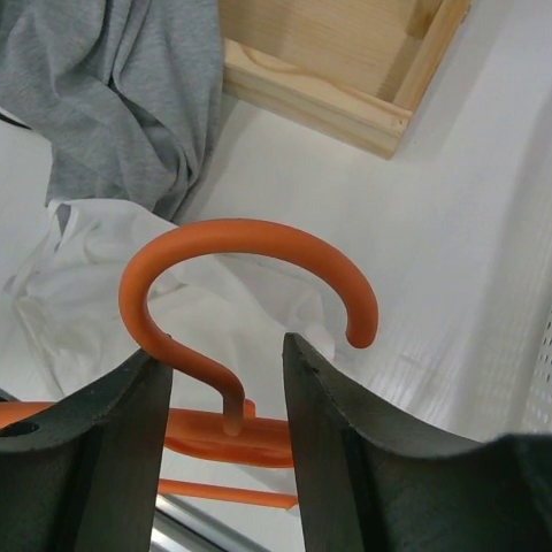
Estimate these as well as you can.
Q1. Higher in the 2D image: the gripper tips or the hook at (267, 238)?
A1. the hook at (267, 238)

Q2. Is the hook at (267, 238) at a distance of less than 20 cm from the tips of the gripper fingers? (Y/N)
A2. Y

